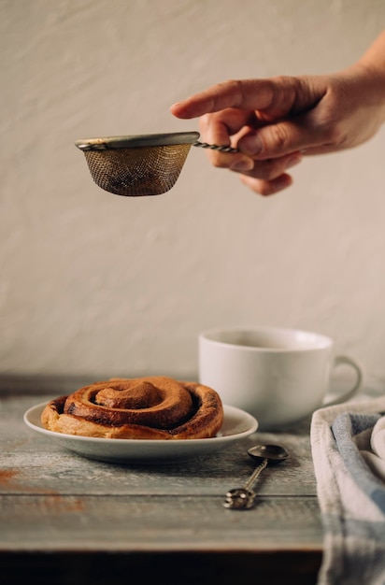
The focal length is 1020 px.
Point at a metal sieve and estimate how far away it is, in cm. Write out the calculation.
Location: (140, 162)
Endpoints: (90, 167), (235, 149)
Apparent size = sqrt((235 - 90)^2 + (167 - 149)^2) = 146 px
Real size: about 10.4 cm
Depth = focal length * real size / apparent size = 1020 * 10.4 / 146 = 72.7 cm
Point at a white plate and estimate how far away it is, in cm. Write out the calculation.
Location: (144, 447)
Endpoints: (34, 430), (254, 432)
Apparent size = sqrt((254 - 34)^2 + (432 - 430)^2) = 220 px
Real size: about 14.0 cm
Depth = focal length * real size / apparent size = 1020 * 14.0 / 220 = 64.9 cm
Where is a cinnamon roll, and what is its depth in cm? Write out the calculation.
Location: (136, 409)
Endpoints: (43, 411), (222, 407)
Apparent size = sqrt((222 - 43)^2 + (411 - 407)^2) = 179 px
Real size: about 11.9 cm
Depth = focal length * real size / apparent size = 1020 * 11.9 / 179 = 67.8 cm
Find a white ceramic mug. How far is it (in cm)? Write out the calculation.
Location: (272, 372)
Endpoints: (199, 359), (362, 385)
Apparent size = sqrt((362 - 199)^2 + (385 - 359)^2) = 165 px
Real size: about 12.4 cm
Depth = focal length * real size / apparent size = 1020 * 12.4 / 165 = 76.7 cm
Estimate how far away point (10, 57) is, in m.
0.983
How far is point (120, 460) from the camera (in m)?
0.656
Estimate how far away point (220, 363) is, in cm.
77.1
